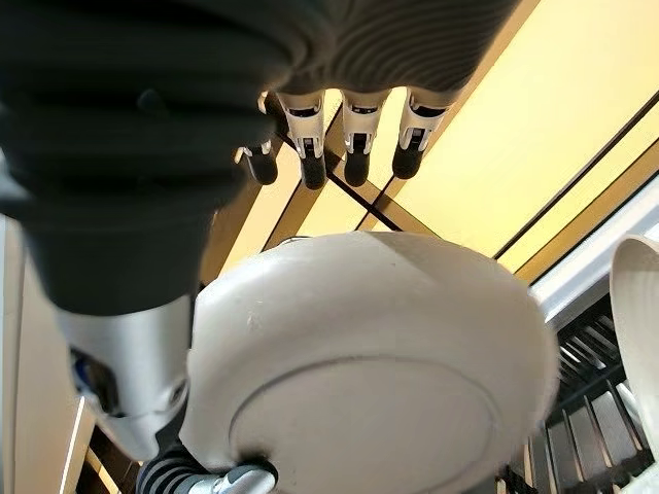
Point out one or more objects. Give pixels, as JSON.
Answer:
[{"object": "plate", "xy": [381, 349]}]

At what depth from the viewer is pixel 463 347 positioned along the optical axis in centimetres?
15.5

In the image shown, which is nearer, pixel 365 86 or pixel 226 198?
pixel 226 198

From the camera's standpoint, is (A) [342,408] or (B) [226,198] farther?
(A) [342,408]

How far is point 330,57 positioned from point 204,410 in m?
0.170

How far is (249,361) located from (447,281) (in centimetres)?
10.0

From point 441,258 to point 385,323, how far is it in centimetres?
3.9

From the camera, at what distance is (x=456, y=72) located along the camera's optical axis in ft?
0.289

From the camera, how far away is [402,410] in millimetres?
177

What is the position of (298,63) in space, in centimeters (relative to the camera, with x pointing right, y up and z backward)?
(-0.3, 3.8, -6.3)

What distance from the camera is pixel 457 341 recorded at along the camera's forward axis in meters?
0.153

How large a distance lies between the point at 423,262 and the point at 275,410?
0.362 ft

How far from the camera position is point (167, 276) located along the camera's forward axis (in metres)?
0.063

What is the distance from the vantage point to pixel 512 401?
0.173 meters

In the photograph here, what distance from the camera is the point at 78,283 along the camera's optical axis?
0.190 ft

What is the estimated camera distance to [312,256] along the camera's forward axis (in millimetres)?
150

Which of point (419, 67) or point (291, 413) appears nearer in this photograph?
point (419, 67)

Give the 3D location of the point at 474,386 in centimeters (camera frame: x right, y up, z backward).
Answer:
(8.2, -6.4, -16.8)
